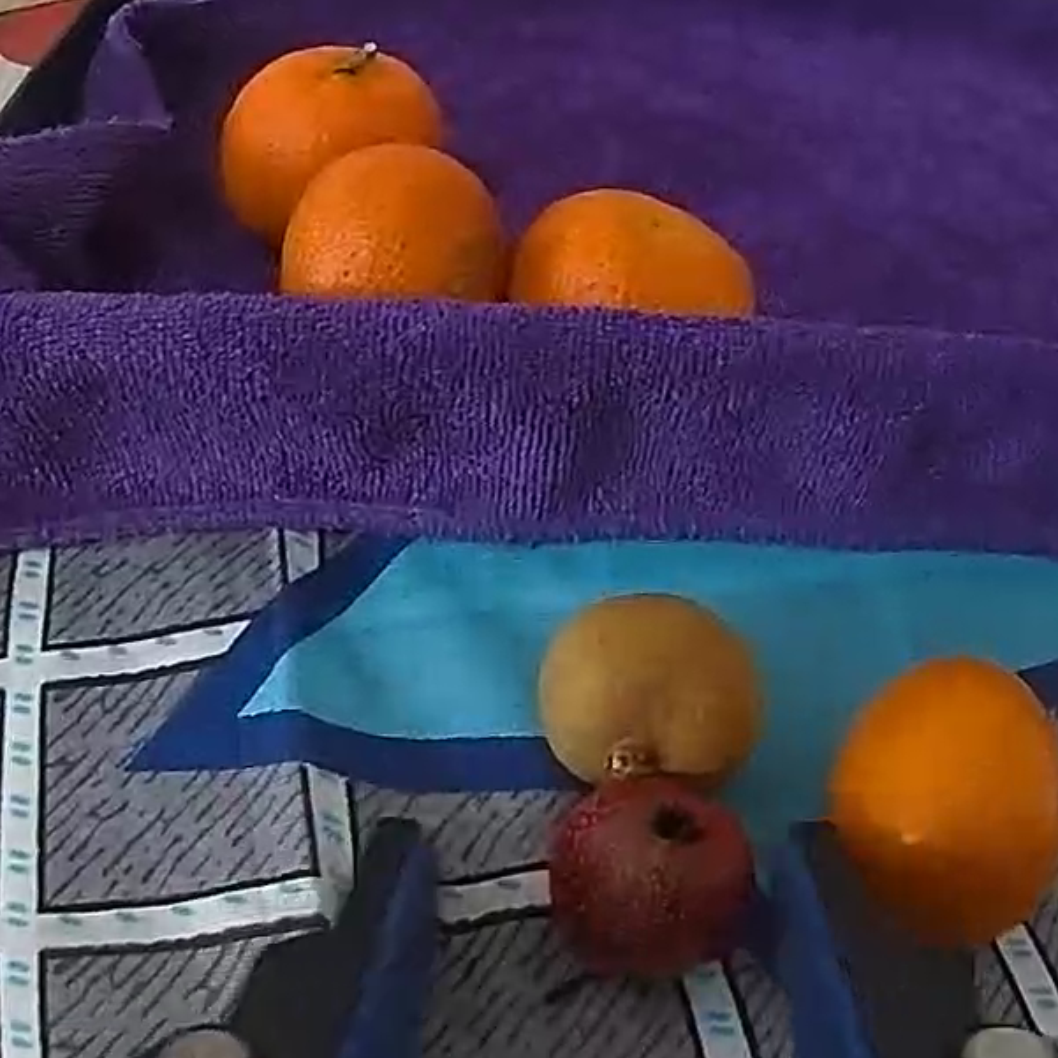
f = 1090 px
<question>width of the dull yellowish fruit at column 643, row 675 in centimeters?</question>
<answer>2.6</answer>
<question>Distance of the large orange at column 947, row 794 relative to the purple towel at column 37, row 340 in centimeters?</question>
<answer>12.5</answer>
